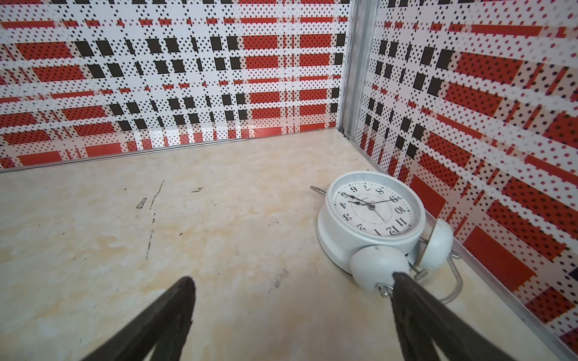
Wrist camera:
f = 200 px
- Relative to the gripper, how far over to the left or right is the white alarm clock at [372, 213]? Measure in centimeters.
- Right 8.9 cm
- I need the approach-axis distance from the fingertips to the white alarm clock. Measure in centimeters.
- 12.2 cm
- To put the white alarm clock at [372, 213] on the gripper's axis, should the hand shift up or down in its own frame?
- Down
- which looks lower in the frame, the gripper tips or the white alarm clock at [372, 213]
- The gripper tips
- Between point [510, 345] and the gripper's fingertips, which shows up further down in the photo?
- Point [510, 345]
